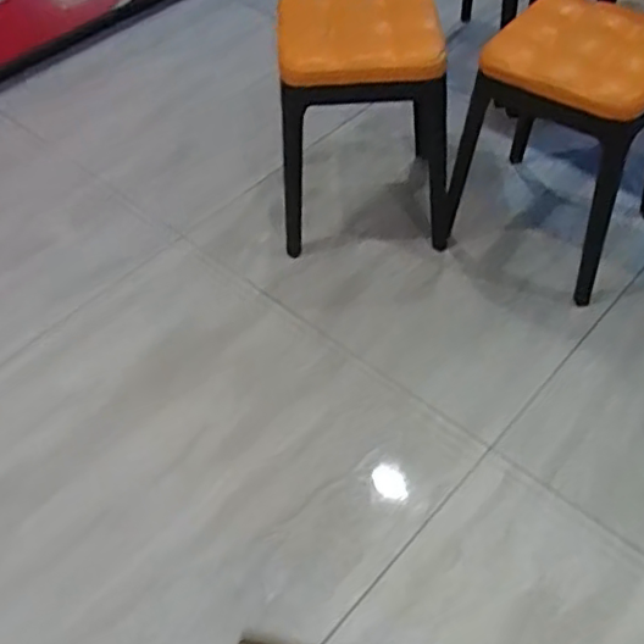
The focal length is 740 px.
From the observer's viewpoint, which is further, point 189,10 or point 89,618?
point 189,10

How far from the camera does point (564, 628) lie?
103.3 cm

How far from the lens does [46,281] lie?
1540 mm

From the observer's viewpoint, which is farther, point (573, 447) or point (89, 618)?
point (573, 447)

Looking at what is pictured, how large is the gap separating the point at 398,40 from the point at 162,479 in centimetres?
82.7

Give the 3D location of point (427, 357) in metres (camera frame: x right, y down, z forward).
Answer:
(0.192, 0.065, 1.345)

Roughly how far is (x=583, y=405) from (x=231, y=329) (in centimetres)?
65.8

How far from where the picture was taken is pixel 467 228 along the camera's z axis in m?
1.525

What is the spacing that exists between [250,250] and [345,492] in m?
0.570

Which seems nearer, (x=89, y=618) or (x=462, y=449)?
(x=89, y=618)

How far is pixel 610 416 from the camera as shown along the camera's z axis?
123.9 centimetres

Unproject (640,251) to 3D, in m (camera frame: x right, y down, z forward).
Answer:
(0.637, -0.140, 1.465)

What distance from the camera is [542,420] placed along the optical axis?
1.242 meters

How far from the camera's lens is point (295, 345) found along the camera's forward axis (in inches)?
53.54

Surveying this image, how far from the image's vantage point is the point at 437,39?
1.273 metres

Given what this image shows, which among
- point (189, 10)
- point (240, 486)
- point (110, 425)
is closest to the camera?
point (240, 486)

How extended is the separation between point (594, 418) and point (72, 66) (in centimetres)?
174.0

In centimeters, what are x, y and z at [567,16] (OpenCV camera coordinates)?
(42.4, -52.7, 126.1)

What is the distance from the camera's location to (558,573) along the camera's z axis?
1.073 meters

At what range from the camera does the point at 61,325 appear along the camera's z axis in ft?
4.843

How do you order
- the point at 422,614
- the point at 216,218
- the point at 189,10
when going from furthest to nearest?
the point at 189,10 → the point at 216,218 → the point at 422,614

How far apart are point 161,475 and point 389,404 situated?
398 mm

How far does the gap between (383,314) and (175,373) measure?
16.10 inches
